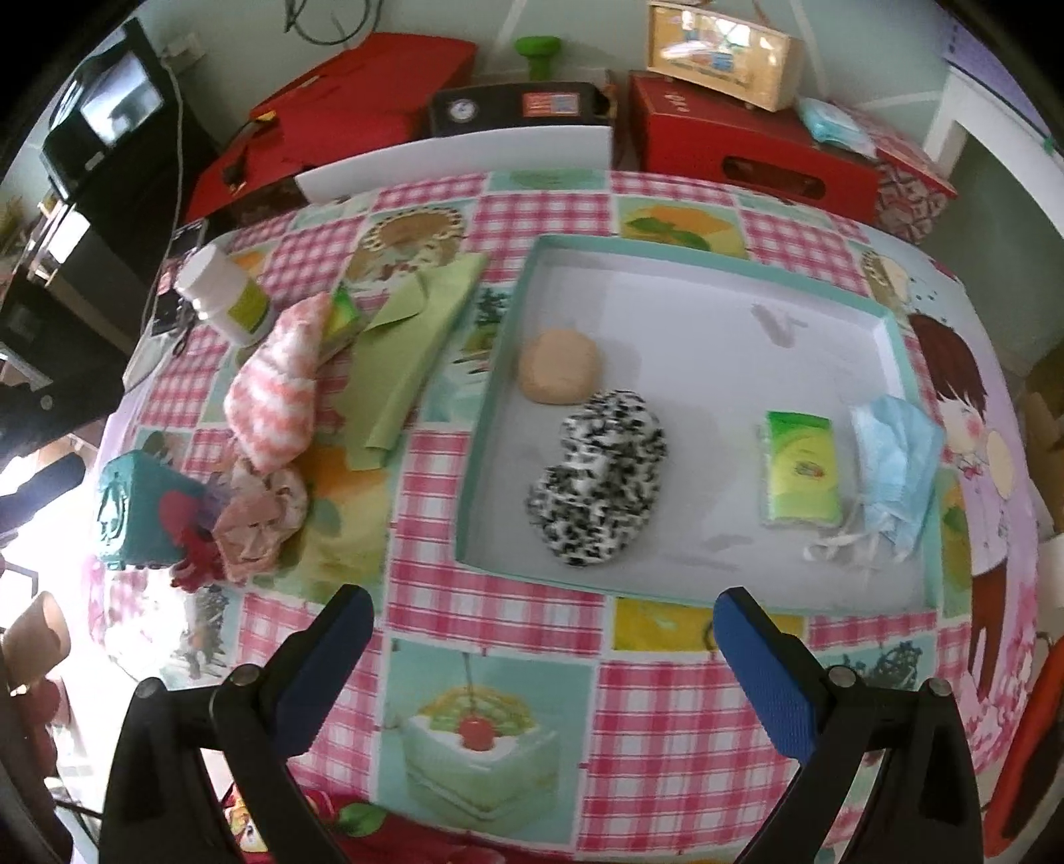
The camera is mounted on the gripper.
**Question:** Suppose the image is mirrored so that its top and bottom trade places. Is the white bottle near 223,293 then on the left or right side? Answer in JSON.
**Answer:** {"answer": "left"}

**Question:** From the viewpoint of someone looking out from the camera, is the green tissue pack on their right or left? Answer in JSON.
**Answer:** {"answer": "right"}

**Question:** If the image is read out row by row starting from the top, is the white bottle near 223,293 reached before the green tissue pack? Answer in JSON.
**Answer:** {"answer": "yes"}

**Question:** Which side, right or left, should the arm veer to avoid clipping the green tissue pack? Answer in JSON.
**Answer:** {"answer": "left"}

**Question:** Sweeping a ruler's edge top-to-bottom across the picture, which object does it meet first, the white bottle near 223,293 or the green tissue pack? Answer in JSON.
**Answer:** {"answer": "the white bottle"}

**Question:** If a tool sweeps the white bottle near 223,293 rightward in the camera image, does the white bottle near 223,293 get closer to the tan puff? Answer in JSON.
**Answer:** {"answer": "yes"}

